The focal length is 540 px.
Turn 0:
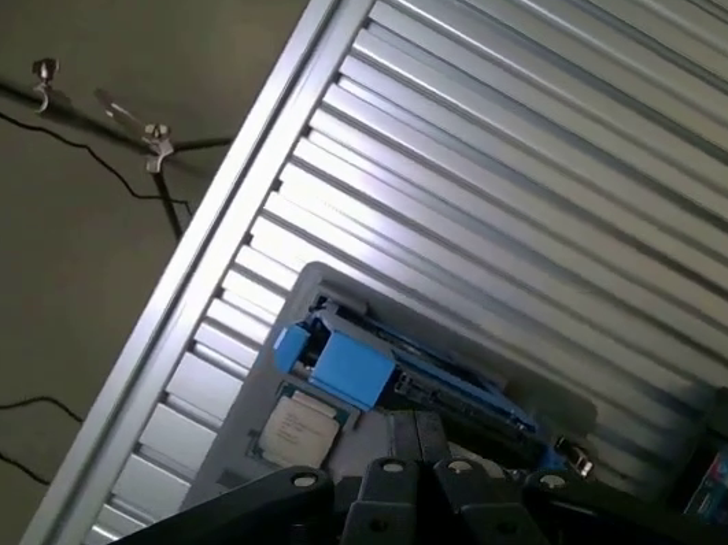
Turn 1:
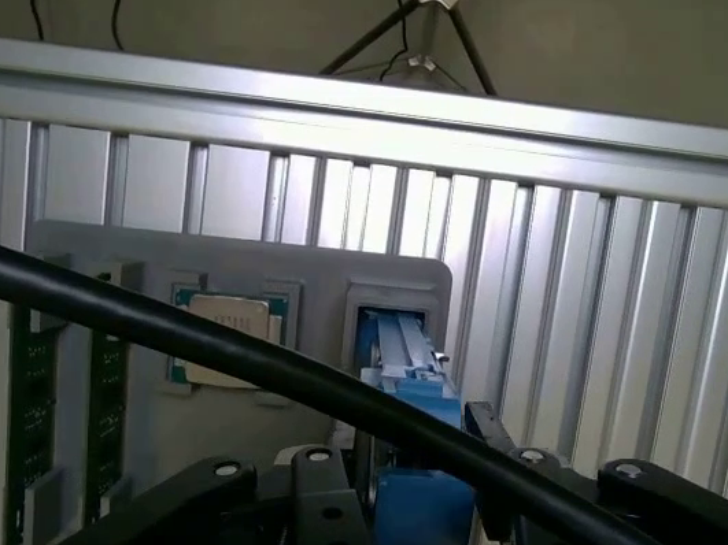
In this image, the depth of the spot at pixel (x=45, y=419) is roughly twenty-six centimetres.
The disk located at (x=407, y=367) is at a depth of thirteen centimetres.
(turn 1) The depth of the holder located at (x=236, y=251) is twenty-six centimetres.
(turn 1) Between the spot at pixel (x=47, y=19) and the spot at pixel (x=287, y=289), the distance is one hundred fourteen centimetres.
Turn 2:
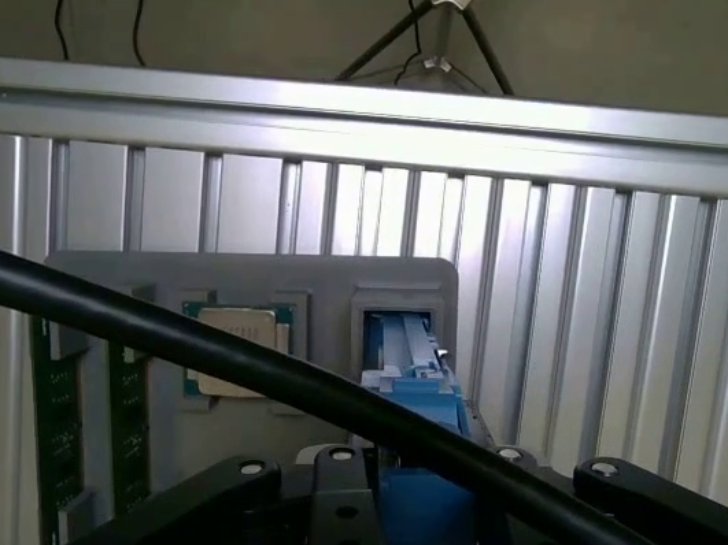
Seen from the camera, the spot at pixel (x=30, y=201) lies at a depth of twenty-seven centimetres.
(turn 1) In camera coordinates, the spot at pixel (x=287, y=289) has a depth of twenty-five centimetres.
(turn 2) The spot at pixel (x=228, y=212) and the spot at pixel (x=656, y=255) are twenty-one centimetres apart.
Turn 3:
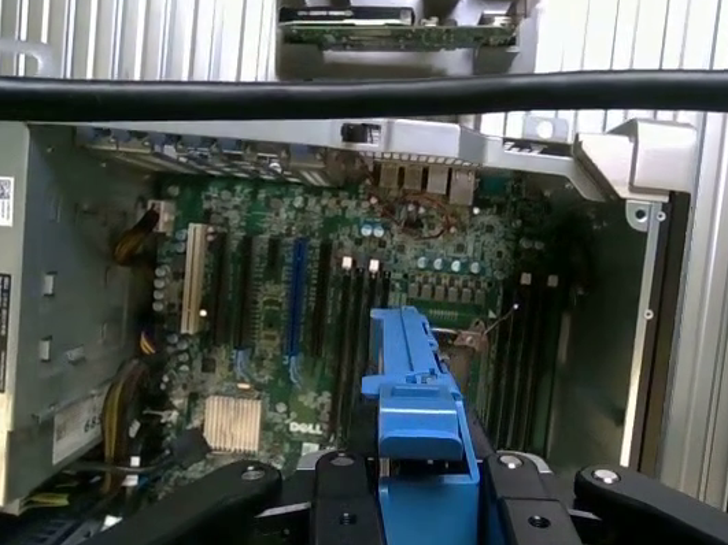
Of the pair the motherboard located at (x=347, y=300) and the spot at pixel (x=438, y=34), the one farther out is the motherboard located at (x=347, y=300).
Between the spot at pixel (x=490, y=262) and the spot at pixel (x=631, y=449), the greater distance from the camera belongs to the spot at pixel (x=490, y=262).
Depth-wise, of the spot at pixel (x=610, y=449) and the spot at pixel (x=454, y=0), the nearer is the spot at pixel (x=610, y=449).
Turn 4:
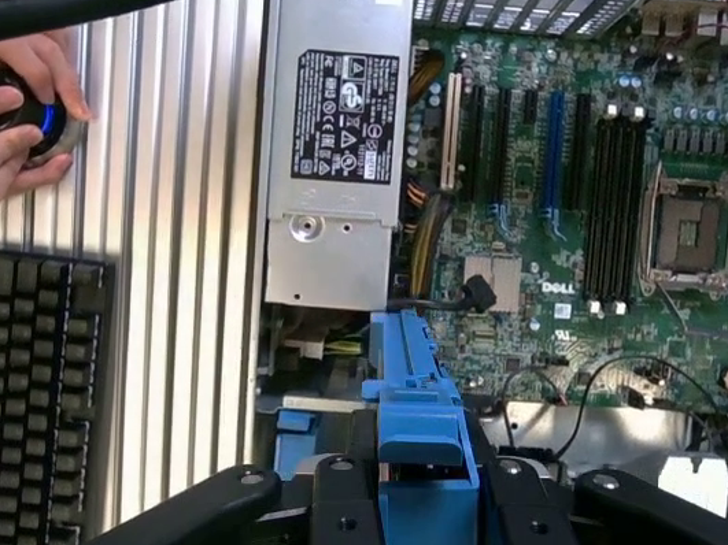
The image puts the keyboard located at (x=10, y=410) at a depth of forty-two centimetres.
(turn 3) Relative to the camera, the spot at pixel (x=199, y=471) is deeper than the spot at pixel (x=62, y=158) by thirteen centimetres.
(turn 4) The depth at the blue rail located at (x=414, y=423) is twelve centimetres.
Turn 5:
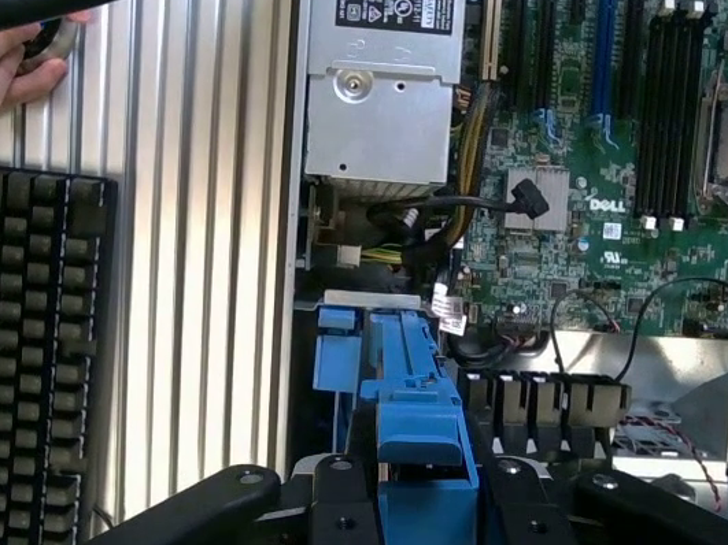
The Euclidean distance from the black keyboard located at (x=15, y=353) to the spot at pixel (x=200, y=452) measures fifteen centimetres.
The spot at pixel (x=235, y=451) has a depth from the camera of forty-two centimetres.
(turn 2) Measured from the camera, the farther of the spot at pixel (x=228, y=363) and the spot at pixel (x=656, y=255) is the spot at pixel (x=656, y=255).
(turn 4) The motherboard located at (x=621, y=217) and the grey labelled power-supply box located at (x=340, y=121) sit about twenty-six centimetres from each other.
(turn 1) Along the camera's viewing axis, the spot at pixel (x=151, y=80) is twenty-six centimetres out.
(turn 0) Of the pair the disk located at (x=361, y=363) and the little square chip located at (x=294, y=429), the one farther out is the little square chip.
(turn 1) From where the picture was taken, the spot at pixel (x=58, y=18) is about one hundred eight centimetres away.
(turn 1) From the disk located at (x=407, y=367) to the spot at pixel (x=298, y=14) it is one hundred ten centimetres.
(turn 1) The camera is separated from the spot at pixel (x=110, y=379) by twenty-five centimetres.
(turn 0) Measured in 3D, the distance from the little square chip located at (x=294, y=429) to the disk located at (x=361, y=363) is sixteen centimetres.
